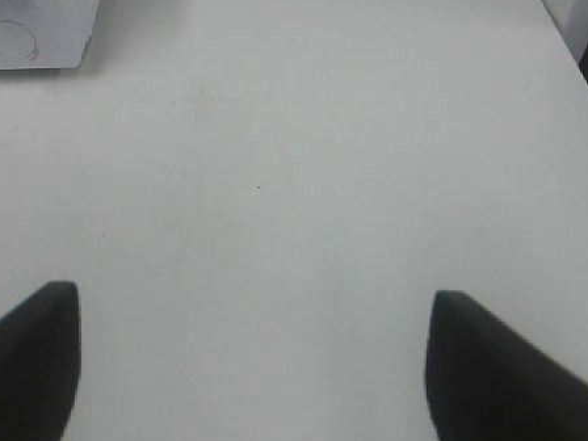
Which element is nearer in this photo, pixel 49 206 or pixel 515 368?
pixel 515 368

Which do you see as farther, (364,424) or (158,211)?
(158,211)

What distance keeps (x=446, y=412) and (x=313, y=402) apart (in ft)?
0.822

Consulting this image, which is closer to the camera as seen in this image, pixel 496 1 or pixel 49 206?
pixel 49 206

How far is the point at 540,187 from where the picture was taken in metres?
0.450

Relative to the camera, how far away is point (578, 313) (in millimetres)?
394

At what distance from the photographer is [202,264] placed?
0.408 metres

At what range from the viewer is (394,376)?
36.8 cm

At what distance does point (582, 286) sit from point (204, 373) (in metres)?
0.226

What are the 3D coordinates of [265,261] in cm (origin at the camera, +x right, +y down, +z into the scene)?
(-1.8, 2.5, 41.0)

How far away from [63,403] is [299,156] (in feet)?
1.188

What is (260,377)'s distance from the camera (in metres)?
0.366

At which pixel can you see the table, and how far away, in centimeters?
(273, 131), 47.7 centimeters

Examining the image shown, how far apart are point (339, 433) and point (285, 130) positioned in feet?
0.716

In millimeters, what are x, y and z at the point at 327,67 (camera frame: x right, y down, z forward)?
(27, -123, 520)

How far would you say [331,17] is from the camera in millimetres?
560

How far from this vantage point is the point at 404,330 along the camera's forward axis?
385 mm

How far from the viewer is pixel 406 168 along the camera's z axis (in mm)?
457
